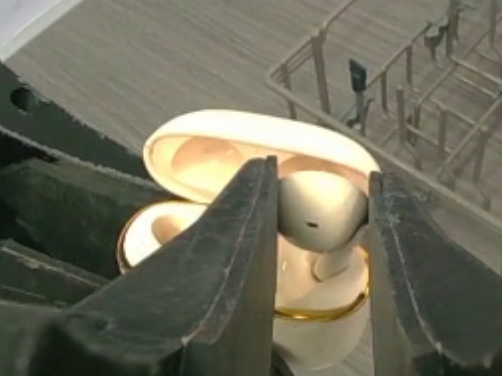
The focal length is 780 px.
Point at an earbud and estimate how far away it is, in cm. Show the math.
Position in the image: (321, 203)
Endpoints: (323, 172), (323, 251)
Apparent size = 251 - 172 = 79 px
Physical size ≈ 1.5 cm
Distance from the camera = focal length × physical size / apparent size = 780 × 1.5 / 79 = 14.8 cm
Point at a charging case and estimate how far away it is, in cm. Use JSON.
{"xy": [198, 150], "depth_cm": 16.8}
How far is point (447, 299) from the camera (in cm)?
8.4
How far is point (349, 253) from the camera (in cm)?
15.9
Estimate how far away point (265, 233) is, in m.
0.12
